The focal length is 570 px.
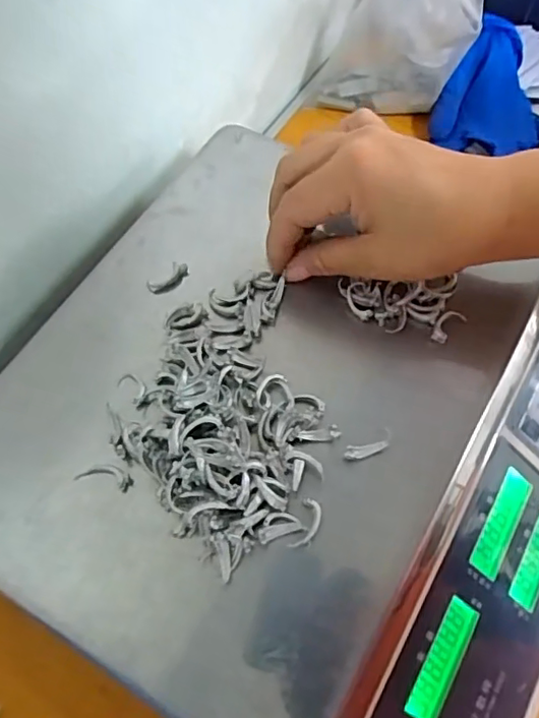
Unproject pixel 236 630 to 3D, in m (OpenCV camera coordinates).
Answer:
(-0.014, 0.113, 0.239)

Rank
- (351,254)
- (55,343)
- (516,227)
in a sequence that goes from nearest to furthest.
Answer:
(516,227), (351,254), (55,343)

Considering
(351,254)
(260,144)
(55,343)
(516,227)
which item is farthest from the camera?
(260,144)

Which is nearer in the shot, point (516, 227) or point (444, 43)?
point (516, 227)

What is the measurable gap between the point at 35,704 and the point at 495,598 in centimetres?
25.7

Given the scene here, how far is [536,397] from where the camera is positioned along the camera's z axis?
12.37 inches

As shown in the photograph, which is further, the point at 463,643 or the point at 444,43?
the point at 444,43

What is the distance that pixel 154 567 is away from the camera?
24.9cm

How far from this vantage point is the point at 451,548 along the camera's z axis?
0.275m

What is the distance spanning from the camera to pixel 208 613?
24.2 centimetres

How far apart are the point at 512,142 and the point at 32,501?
462 mm

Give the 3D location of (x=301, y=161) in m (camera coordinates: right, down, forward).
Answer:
(0.016, -0.096, 0.279)

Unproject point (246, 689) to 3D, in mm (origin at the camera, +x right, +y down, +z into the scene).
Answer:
(-9, 132, 229)

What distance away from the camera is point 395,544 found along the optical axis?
0.258 metres

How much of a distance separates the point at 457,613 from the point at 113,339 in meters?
0.221

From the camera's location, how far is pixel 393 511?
26.6 centimetres

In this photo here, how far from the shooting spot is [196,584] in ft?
0.808

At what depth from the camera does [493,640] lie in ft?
0.928

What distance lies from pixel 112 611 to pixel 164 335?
132mm

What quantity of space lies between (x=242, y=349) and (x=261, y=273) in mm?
46

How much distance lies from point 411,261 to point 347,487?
10.8 cm

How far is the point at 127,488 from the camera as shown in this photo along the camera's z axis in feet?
0.872

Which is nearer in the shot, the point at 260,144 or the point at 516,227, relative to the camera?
the point at 516,227
